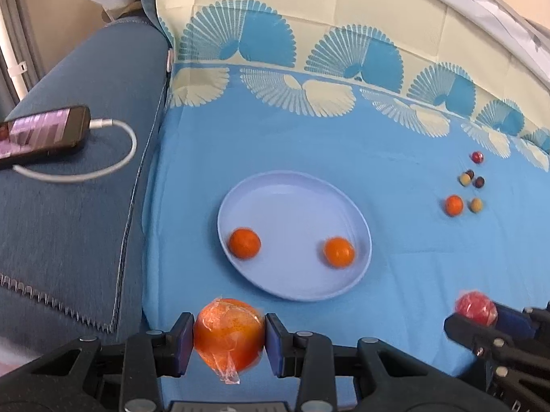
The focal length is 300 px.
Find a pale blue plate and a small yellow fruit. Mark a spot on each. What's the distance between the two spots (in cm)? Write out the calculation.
Pale blue plate: at (293, 211), depth ~ 40.9 cm
Small yellow fruit: at (475, 206), depth ~ 44.0 cm
Offset across the image ~ 39.3 cm
Depth offset = 44.0 - 40.9 = 3.1 cm
Distance = sqrt(offset across the image**2 + depth offset**2) = sqrt(39.3**2 + 3.1**2) = 39.4 cm
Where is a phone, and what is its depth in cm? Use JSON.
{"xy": [53, 133], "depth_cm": 23.7}
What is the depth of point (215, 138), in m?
0.506
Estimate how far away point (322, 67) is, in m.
0.613
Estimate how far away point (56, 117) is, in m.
0.251
